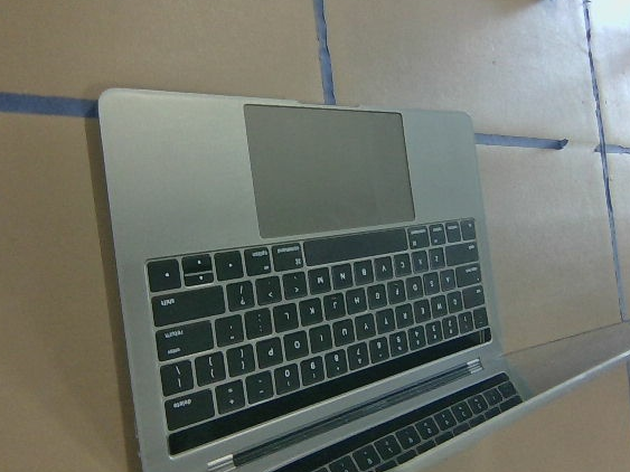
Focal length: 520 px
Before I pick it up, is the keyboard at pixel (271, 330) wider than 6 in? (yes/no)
no
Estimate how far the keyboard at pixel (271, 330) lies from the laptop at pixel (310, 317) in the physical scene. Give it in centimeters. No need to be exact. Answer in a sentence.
As the crow flies, the laptop at pixel (310, 317) to the keyboard at pixel (271, 330) is 3 cm.
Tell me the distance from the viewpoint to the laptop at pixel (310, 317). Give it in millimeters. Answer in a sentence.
In this image, the depth of the laptop at pixel (310, 317) is roughly 339 mm.
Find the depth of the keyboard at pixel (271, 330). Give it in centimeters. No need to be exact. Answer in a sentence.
The distance from the camera to the keyboard at pixel (271, 330) is 32 cm.
